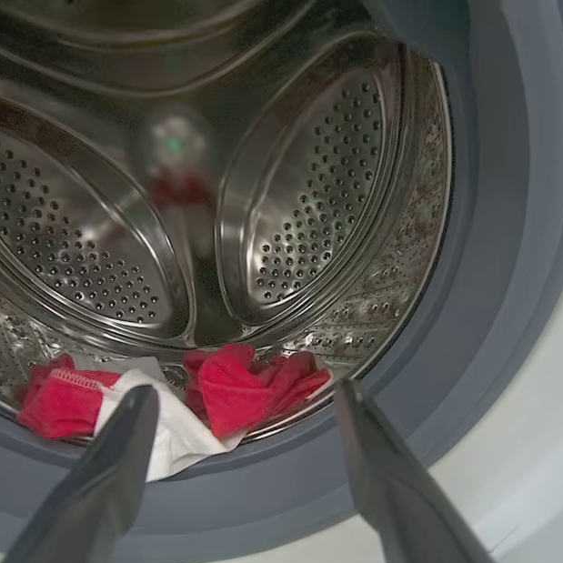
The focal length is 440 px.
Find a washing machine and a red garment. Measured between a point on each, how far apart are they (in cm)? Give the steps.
Washing machine: pixel (485, 196), depth ≈ 17.6 cm
Red garment: pixel (243, 389), depth ≈ 27.2 cm
Gap in the image plane ≈ 13.7 cm
Depth gap = 27.2 - 17.6 = 9.6 cm
Straight-line distance = sqrt(gap in the image plane^2 + depth gap^2) = sqrt(13.7^2 + 9.6^2) = 16.7 cm
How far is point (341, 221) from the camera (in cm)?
49.4
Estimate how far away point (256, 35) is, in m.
0.40
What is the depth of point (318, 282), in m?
0.52
